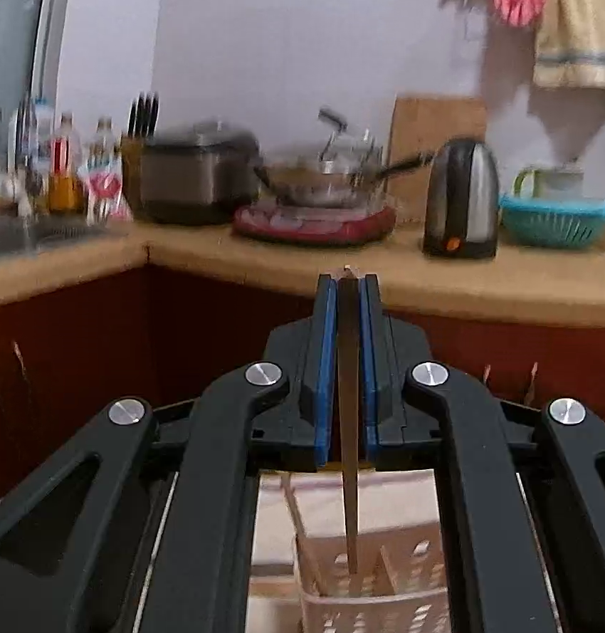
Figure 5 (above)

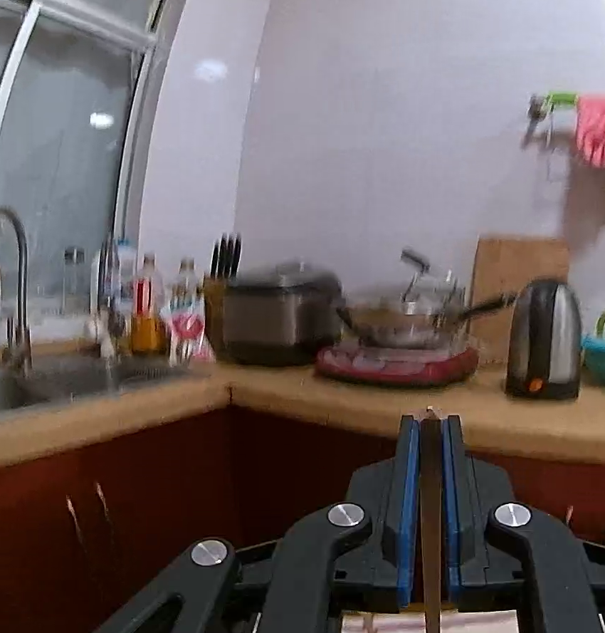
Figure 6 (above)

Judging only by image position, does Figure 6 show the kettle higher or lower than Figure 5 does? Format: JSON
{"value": "lower"}
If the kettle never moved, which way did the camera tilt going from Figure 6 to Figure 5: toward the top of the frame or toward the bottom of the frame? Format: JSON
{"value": "toward the bottom of the frame"}
